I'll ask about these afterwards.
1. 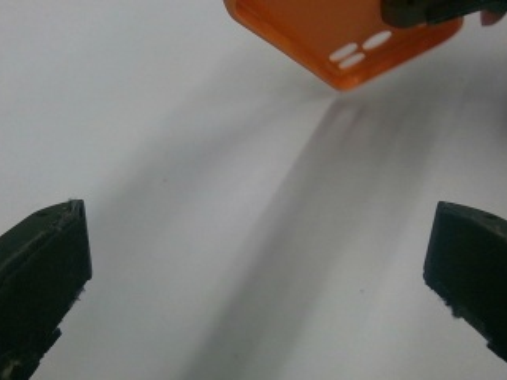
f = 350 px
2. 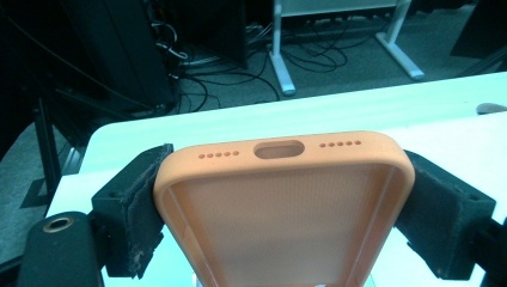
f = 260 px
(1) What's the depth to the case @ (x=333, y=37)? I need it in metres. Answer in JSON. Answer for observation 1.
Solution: {"answer_m": 0.184}
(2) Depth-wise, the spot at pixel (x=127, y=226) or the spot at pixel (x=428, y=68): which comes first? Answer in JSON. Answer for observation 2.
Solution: {"answer": "spot at pixel (x=127, y=226)"}
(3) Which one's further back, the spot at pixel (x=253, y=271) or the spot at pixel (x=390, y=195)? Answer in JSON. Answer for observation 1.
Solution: {"answer": "spot at pixel (x=390, y=195)"}
